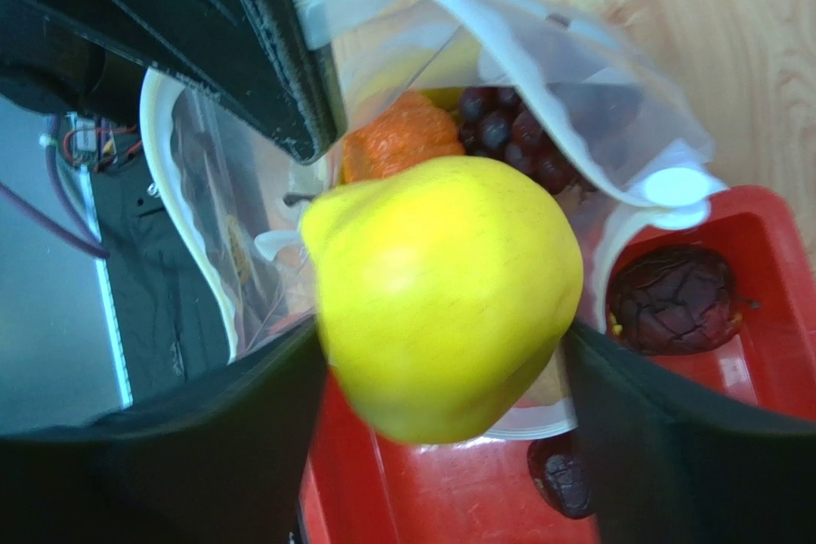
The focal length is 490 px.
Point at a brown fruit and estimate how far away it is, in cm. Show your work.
Location: (675, 308)
Edges: (668, 247), (679, 354)
Span in the image = sqrt((679 - 668)^2 + (354 - 247)^2) = 108 px
Real span: about 5.8 cm
Distance = focal length * real span / span in the image = 490 * 5.8 / 108 = 26.3 cm
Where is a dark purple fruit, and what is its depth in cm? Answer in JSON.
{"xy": [557, 473], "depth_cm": 28.0}
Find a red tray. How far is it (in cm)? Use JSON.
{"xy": [393, 493], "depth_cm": 35.0}
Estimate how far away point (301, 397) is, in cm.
12.1
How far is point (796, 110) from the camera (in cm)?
30.0
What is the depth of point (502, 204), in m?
0.11
